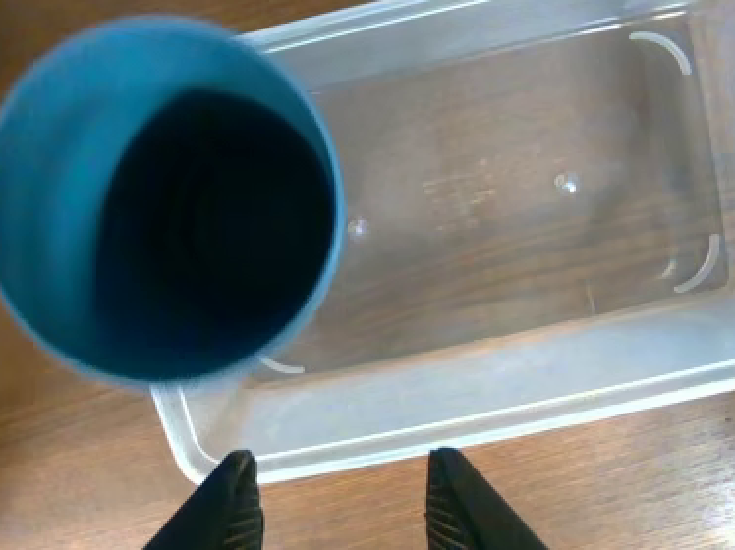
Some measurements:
Prompt: If the blue cup at x=162, y=185 were slid straight up to the top edge of the photo, would it still be in the left half?
Response: yes

Prompt: Which of right or left would make the claim 'the blue cup at x=162, y=185 isn't on the gripper's ___' the truth, judging by the camera view?
Response: right

